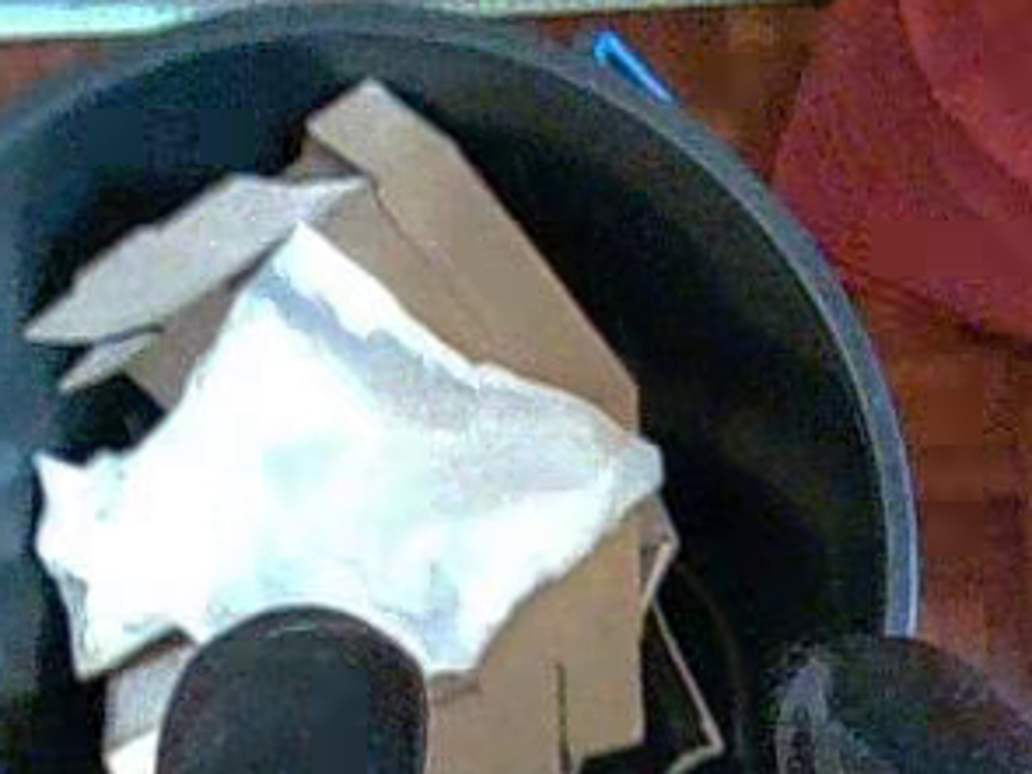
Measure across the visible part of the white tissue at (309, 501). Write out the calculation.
Actual size: about 14.3 cm
Edge pixels: (189, 378), (471, 666)
Size in the image = sqrt((471 - 189)^2 + (666 - 378)^2) = 403 px
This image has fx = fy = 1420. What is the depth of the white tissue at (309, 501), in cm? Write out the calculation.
Distance = focal length * actual size / size in the image = 1420 * 14.3 / 403 = 50.4 cm
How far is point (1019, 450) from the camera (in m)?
0.694
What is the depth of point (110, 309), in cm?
47.1
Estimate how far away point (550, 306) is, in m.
0.463
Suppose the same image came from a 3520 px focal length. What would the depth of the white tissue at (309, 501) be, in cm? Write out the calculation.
Distance = focal length * actual size / size in the image = 3520 * 14.3 / 403 = 124.9 cm
